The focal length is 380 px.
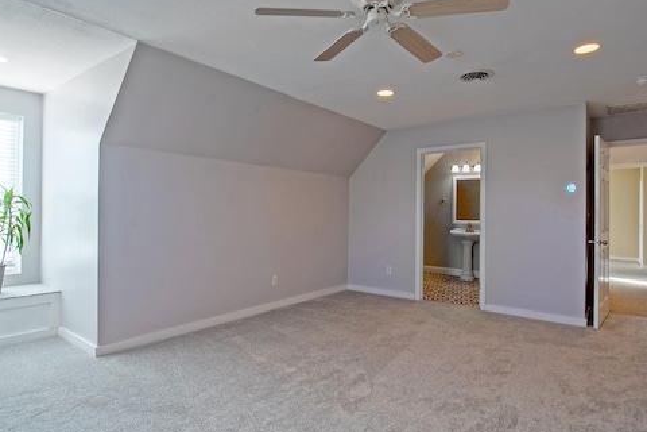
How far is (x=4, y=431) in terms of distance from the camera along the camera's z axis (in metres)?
2.33

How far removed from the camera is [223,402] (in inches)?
102

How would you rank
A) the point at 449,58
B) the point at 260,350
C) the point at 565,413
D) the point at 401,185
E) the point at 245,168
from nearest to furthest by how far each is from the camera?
the point at 565,413 < the point at 449,58 < the point at 260,350 < the point at 245,168 < the point at 401,185

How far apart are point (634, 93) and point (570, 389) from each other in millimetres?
2991

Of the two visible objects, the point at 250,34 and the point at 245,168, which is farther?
the point at 245,168

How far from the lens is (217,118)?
386 centimetres

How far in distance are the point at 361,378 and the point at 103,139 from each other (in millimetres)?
2916

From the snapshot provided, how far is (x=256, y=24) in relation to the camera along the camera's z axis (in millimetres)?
2551

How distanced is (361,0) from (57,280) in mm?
3971

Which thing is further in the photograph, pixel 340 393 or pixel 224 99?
pixel 224 99

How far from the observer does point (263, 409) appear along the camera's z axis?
2.50m

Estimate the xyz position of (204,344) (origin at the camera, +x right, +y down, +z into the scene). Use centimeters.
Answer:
(-110, 120, 366)

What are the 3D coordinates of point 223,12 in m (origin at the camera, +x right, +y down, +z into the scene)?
(-0.62, -1.27, 2.43)

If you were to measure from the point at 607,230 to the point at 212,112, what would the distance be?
471cm

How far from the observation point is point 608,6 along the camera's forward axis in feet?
7.06

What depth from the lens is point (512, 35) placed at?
2.56 meters

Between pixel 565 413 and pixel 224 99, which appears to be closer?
pixel 565 413

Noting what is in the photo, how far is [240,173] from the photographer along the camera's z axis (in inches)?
179

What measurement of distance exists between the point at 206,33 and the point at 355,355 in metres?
2.80

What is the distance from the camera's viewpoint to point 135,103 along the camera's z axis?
331 cm

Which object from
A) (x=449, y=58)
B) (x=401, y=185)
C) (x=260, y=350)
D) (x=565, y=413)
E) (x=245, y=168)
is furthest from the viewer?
(x=401, y=185)

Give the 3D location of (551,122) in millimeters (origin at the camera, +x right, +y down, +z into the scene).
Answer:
(2663, -1089, 4290)

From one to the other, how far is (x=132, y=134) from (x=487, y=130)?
401 cm
